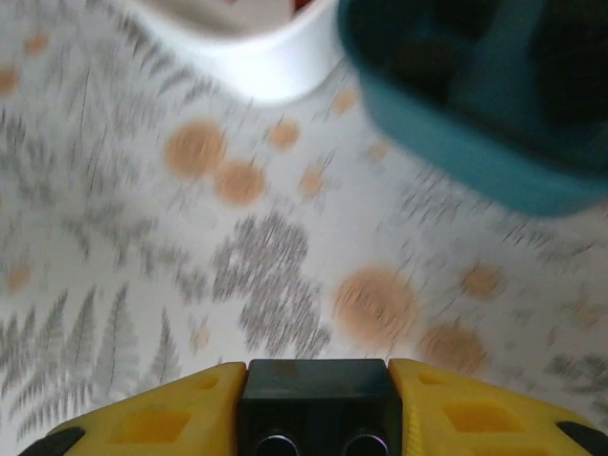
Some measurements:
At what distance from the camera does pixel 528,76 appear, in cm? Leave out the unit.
23.0

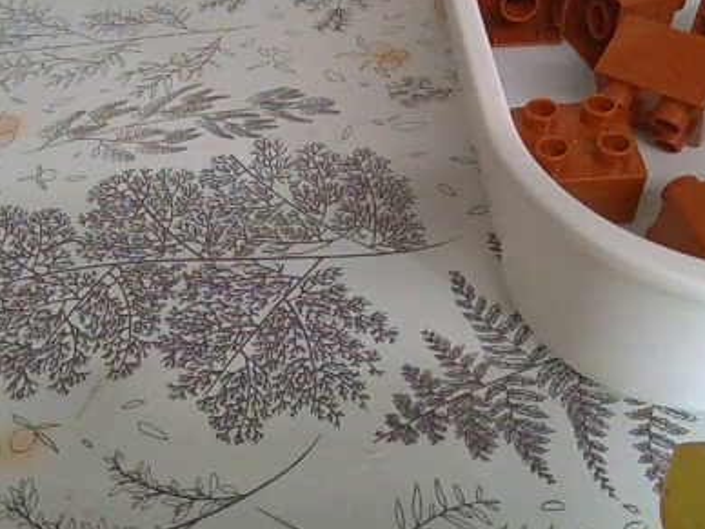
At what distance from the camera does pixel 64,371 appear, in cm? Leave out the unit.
18.6

